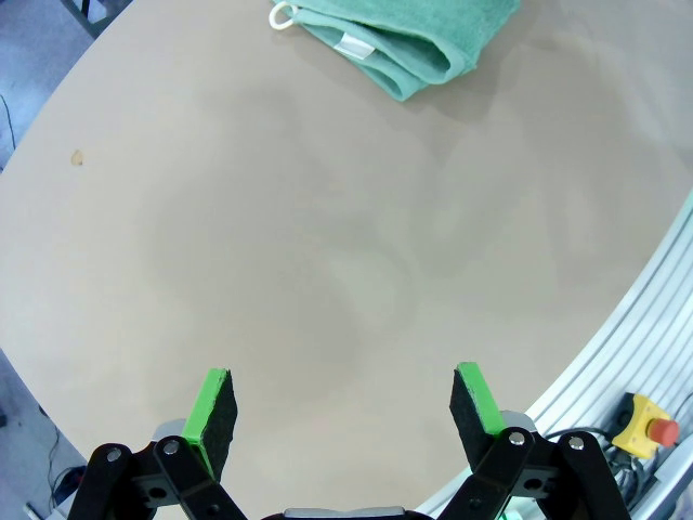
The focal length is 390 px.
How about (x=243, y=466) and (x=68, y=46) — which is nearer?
(x=243, y=466)

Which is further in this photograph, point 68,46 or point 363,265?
point 68,46

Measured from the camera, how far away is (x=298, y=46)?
318 millimetres

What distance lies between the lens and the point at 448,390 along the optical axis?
1.072ft

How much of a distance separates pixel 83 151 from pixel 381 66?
0.997 ft

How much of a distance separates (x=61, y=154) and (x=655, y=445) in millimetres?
837

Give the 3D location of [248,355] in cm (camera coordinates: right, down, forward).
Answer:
(-8.4, 7.8, 33.0)

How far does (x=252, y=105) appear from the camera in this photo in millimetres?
321

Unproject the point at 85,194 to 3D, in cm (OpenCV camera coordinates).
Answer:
(-25.9, -7.2, 32.8)

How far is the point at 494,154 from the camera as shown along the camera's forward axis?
318 mm

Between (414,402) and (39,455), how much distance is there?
174.7 cm

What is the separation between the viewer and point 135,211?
328 millimetres

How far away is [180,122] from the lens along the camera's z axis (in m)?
0.323

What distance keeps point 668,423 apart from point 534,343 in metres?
0.301

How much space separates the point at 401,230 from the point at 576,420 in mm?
401

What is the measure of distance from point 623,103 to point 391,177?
268mm

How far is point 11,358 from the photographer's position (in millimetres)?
339

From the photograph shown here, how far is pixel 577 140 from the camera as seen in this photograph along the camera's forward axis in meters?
0.315

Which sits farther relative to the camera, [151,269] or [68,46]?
[68,46]

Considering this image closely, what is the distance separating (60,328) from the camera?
0.335 metres

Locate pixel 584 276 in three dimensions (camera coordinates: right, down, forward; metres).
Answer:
(0.222, 0.010, 0.320)
